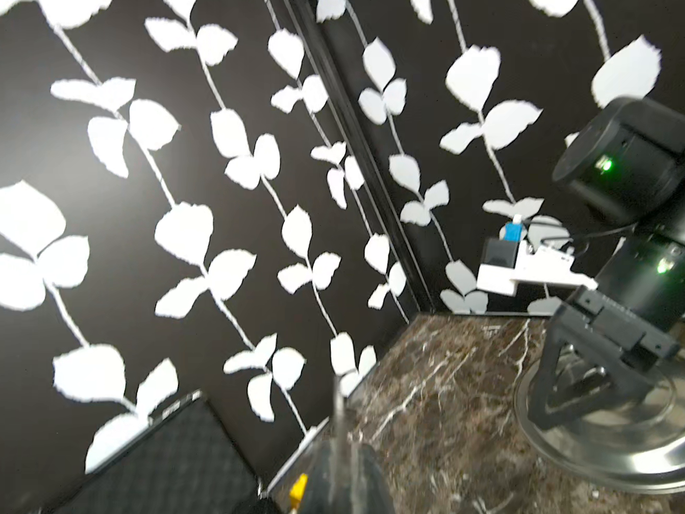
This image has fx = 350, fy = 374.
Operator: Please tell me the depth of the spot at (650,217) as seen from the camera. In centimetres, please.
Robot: Approximately 24.2cm.
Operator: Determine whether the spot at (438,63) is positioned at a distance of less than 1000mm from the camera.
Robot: Yes
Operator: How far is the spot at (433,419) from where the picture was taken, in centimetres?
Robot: Estimated at 61.9cm.
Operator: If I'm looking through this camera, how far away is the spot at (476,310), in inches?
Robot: It's roughly 36.3in from the lens.
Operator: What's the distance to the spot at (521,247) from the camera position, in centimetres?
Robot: The depth is 30.3cm.
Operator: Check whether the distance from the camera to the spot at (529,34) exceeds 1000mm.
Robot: No
